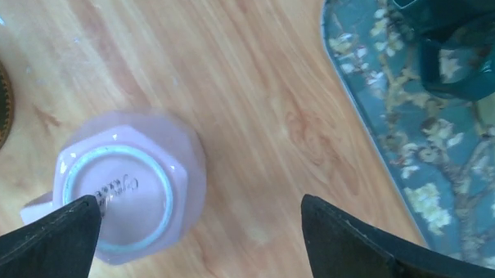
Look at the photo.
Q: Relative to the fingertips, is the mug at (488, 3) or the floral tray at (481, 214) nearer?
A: The mug.
